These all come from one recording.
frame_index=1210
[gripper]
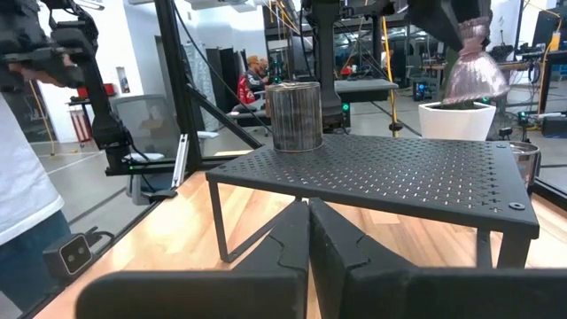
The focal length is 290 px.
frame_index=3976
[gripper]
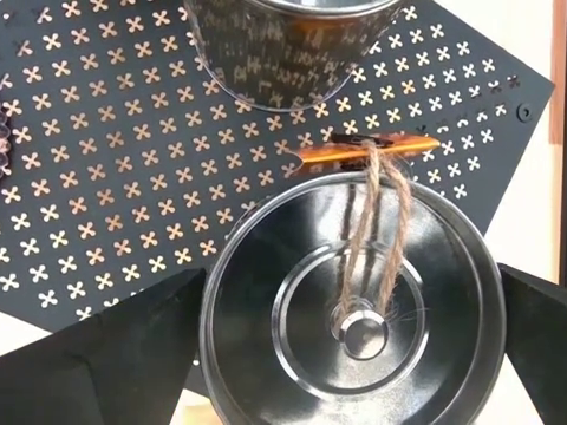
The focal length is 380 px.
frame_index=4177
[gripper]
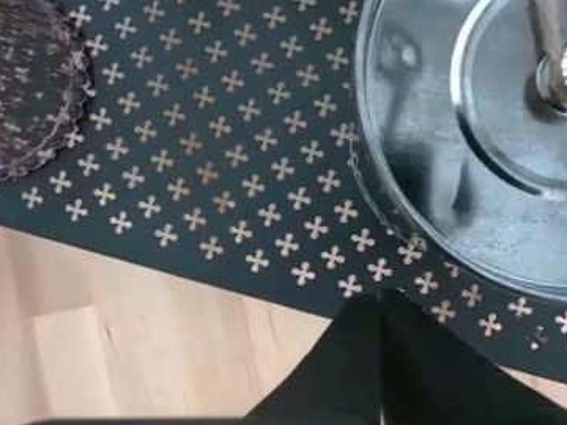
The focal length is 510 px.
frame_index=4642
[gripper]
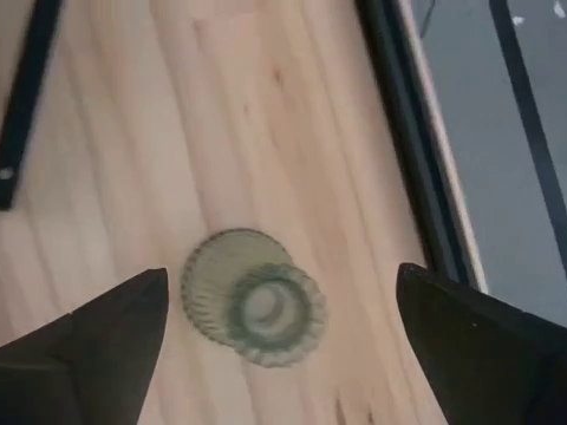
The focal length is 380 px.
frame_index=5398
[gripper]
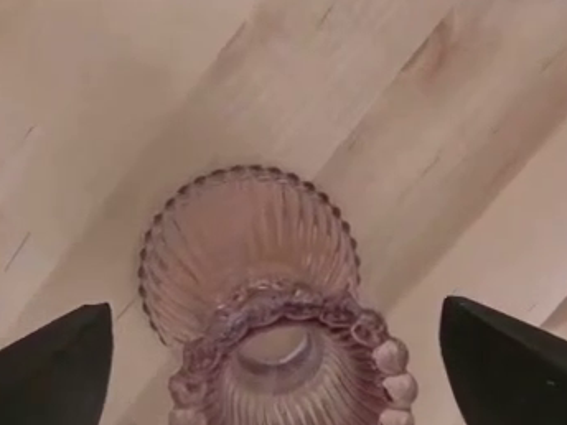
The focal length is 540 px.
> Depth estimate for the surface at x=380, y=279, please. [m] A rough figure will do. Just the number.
0.2
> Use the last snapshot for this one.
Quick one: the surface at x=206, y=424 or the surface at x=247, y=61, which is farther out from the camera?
surface at x=247, y=61
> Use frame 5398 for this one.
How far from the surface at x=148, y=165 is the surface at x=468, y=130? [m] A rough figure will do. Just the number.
0.1
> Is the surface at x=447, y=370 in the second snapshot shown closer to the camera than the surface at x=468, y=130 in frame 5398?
Yes.
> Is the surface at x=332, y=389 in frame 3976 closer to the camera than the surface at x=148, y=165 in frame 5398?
Yes.
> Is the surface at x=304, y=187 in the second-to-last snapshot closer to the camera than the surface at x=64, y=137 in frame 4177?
No.
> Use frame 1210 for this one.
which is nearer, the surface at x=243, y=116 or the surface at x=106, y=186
surface at x=243, y=116
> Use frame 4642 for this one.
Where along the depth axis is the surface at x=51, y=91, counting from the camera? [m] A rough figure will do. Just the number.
0.2
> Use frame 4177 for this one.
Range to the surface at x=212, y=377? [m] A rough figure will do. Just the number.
0.3
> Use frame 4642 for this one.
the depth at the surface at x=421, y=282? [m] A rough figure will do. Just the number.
0.1
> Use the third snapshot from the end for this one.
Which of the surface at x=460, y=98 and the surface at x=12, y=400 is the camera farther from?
surface at x=12, y=400
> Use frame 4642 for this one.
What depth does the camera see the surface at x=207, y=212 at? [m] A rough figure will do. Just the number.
0.2
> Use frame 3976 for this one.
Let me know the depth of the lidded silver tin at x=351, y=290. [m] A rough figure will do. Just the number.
0.1
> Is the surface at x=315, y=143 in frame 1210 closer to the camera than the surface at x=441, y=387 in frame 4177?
No.
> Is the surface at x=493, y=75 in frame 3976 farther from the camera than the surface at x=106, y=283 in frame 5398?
Yes.
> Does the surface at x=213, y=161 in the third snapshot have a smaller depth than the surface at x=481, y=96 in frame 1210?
Yes.
